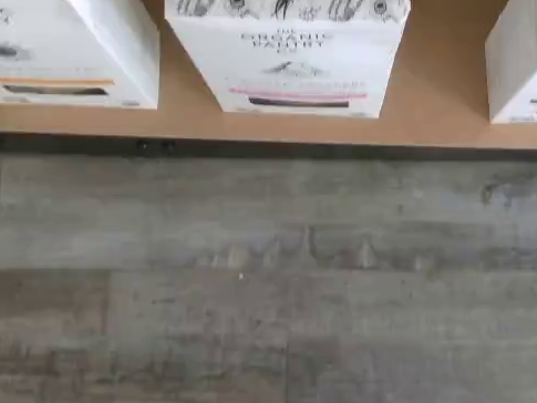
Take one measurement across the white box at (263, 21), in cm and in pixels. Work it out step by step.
Real size ~ 11.9 cm
Endpoints: (169, 21), (405, 21)
Size in pixels = 405 - 169 = 236 px
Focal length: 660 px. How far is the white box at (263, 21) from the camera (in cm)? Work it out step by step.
Distance = focal length * real size / size in pixels = 660 * 11.9 / 236 = 33.3 cm
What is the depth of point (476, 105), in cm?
51.8
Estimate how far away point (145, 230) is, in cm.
56.8
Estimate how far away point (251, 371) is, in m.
0.550
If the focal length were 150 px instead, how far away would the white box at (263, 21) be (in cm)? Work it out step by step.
Distance = focal length * real size / size in pixels = 150 * 11.9 / 236 = 7.6 cm
